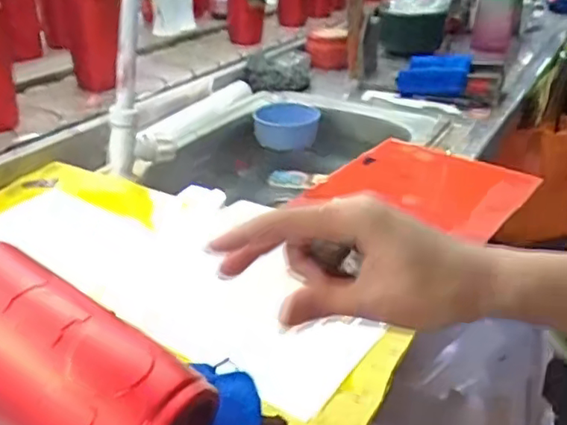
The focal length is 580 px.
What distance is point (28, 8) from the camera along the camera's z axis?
106.4 centimetres

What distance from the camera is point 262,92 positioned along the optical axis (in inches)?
42.50

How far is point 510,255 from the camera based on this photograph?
0.34 metres

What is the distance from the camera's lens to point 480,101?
1085 millimetres

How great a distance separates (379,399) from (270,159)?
63.7cm

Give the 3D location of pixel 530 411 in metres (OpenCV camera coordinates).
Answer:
(0.441, 0.357, 1.040)

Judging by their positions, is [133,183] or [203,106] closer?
[133,183]

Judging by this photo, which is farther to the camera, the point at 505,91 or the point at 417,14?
the point at 417,14

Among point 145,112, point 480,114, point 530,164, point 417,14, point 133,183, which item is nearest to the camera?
point 133,183

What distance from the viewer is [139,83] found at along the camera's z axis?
1138 millimetres

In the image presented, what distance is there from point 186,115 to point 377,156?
1.682 feet

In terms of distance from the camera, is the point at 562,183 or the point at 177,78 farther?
the point at 562,183

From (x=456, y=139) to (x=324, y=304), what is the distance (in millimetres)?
687

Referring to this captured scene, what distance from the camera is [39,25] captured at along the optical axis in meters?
1.09

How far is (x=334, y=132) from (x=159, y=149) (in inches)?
14.63

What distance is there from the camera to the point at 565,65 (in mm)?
1137

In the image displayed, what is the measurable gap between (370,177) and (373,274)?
488 millimetres

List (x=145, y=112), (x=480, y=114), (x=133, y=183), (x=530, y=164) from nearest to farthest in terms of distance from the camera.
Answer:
(x=133, y=183) → (x=145, y=112) → (x=480, y=114) → (x=530, y=164)

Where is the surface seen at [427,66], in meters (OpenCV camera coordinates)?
(0.276, -0.279, 1.113)

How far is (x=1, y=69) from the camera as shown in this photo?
0.82 m

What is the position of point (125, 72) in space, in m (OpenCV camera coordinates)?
(-0.186, -0.165, 0.687)

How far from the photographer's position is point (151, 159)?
75.6cm

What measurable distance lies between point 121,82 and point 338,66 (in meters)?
0.63
